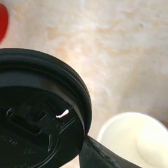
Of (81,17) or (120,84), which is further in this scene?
(81,17)

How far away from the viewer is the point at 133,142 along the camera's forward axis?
0.395 metres

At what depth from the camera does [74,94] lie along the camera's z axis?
0.430 feet

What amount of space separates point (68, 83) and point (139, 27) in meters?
0.305

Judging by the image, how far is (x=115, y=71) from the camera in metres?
0.424

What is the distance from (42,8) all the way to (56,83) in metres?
0.431

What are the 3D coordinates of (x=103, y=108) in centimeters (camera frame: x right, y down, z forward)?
(2.9, 4.0, 42.9)

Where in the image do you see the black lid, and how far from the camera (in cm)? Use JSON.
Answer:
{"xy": [10, 120], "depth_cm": 12.2}

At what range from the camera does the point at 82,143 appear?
0.454 feet

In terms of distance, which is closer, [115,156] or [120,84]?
[115,156]

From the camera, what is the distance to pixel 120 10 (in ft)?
1.406

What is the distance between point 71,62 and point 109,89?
0.292ft

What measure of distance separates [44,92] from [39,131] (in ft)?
0.085

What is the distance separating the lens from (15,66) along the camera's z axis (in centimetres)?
11.7

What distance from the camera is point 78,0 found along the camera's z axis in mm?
474

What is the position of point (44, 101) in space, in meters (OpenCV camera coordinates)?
(-0.018, 0.008, 0.119)

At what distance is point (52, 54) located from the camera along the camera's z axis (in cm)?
49.6

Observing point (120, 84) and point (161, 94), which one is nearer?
point (161, 94)
